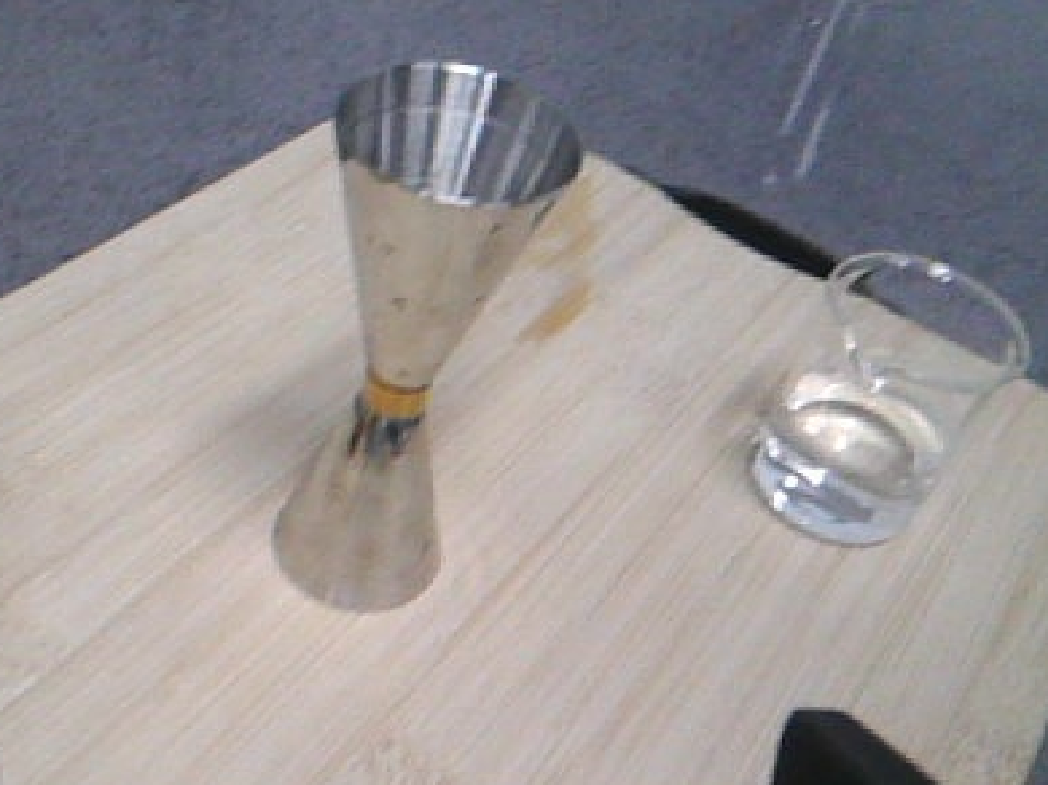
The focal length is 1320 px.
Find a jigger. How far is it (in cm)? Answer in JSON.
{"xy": [458, 159], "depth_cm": 26.0}
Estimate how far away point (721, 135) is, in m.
0.533
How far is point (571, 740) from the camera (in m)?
0.289
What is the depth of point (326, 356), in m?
0.365
